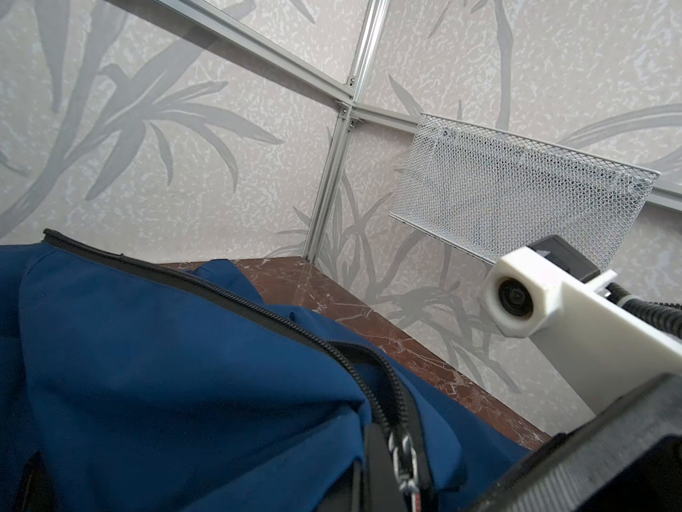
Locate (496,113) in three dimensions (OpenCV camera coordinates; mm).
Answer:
(294, -249, 577)

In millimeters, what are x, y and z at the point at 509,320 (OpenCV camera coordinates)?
(84, 30, 150)

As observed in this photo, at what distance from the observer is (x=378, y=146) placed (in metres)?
0.74

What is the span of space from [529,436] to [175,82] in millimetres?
759

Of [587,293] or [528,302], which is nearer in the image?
[587,293]

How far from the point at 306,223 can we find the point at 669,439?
2.651 feet

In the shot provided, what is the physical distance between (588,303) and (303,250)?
2.588 ft

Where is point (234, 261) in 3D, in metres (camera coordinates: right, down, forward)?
(-0.221, 0.012, 0.683)

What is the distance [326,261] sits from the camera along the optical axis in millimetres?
867

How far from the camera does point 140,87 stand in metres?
0.51

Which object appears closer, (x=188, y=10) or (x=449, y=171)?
(x=188, y=10)

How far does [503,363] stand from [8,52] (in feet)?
2.74

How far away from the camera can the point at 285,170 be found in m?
0.74

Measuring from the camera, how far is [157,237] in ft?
1.99

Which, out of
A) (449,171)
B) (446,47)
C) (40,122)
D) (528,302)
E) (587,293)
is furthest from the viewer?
(446,47)

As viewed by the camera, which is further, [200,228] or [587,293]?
[200,228]

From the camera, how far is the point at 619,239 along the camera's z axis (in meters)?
0.41

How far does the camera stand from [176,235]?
0.63 metres

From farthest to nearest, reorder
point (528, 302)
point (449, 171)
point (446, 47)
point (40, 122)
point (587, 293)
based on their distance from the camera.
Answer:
point (446, 47), point (449, 171), point (40, 122), point (528, 302), point (587, 293)

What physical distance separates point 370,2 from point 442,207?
0.47 meters

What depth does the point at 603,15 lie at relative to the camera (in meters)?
0.47

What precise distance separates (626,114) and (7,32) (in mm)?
824

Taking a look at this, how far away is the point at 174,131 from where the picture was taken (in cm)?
56.0
